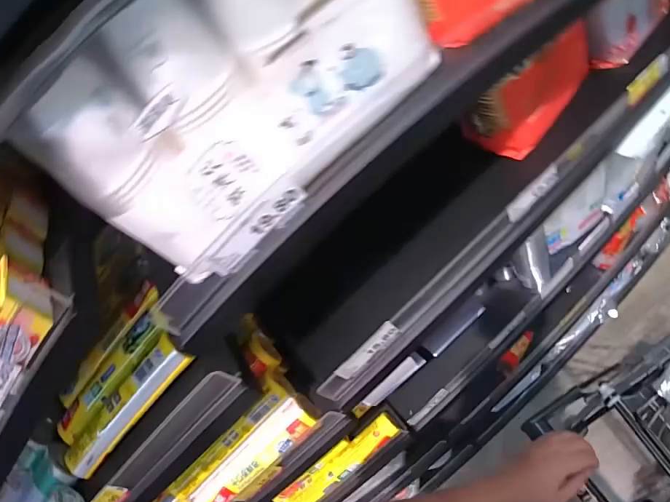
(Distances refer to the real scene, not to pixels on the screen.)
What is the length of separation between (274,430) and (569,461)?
37.7 cm

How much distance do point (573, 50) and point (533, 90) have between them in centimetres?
12.3

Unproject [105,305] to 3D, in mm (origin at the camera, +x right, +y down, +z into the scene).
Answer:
(-305, 67, 529)

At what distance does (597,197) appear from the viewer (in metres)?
0.703

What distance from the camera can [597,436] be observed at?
1.079 m

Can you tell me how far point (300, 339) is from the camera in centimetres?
64.0

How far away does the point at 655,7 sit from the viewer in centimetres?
55.0

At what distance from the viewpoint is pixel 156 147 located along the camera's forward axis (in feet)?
0.914

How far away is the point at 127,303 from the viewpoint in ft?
1.692

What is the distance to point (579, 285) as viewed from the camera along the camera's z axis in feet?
3.134

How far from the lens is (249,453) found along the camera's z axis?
1.868 ft

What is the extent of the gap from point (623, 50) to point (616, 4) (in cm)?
8.6

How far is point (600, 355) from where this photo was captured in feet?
4.048

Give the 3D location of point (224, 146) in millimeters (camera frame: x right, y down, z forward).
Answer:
(-79, -71, 300)

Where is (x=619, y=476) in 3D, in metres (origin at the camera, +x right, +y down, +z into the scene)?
(0.851, 0.728, 1.067)

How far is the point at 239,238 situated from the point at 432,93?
0.630 feet
